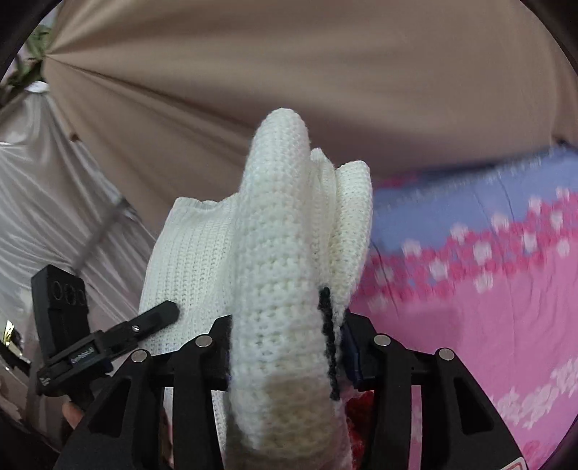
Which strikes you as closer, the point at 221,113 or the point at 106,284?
the point at 221,113

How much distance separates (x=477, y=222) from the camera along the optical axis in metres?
0.311

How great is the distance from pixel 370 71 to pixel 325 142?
191 millimetres

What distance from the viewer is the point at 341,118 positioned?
0.362 m

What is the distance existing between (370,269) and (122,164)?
2.430 ft

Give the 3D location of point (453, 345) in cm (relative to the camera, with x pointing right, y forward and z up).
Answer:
(23.6, 23.2, -14.7)

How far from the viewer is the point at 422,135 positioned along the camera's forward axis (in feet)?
1.096

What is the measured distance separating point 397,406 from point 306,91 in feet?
1.360

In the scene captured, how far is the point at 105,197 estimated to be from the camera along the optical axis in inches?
21.29

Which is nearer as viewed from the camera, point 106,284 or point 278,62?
point 278,62

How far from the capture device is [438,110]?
10.79 inches

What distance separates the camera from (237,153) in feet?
1.731

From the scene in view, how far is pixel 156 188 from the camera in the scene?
0.606 meters

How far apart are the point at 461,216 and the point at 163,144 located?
742mm

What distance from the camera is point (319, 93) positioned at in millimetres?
320

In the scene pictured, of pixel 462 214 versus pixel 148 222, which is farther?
pixel 148 222

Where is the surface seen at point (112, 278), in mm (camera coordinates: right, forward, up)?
(-555, 531, -111)

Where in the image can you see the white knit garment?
(275, 253)
